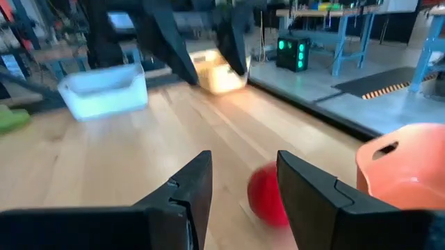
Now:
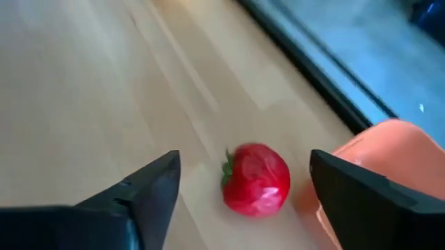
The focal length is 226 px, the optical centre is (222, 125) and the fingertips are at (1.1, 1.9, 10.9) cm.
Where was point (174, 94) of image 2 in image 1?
[232, 149]
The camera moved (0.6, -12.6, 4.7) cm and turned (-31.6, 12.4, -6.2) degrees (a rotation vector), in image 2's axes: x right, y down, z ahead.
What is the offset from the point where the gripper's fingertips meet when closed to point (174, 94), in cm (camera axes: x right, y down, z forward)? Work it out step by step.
In image 1: (232, 149)
Lens distortion: small
Corrected for the turn = (232, 149) rotated by (31.6, -12.4, 6.2) degrees = (184, 14)
Shift in y = 14 - 94 = -80 px
Pixels from centre = 14 - 125 = -111 px
Depth = (focal length * move down - pixels from centre * move ahead) / shift = (226 * (-12.6) - (-111) * 4.7) / (-80) = (-2847.6 - (-521.7)) / (-80) = -2325.9 / (-80) = 29.1 cm
Right of the camera = (x - centre x) * depth / focal length = (174 - 222) * 29.1 / 226 = -6.2 cm
Down from the camera = (y - centre y) * depth / focal length = (94 - 125) * 29.1 / 226 = -4.0 cm
From the fingertips = (right, down, depth) - fingertips = (-6.2, -4.0, 29.1) - (1.1, 1.9, 10.9) = (-7.3, -5.9, 18.2) cm
Would closing now pinch that exact spot? no
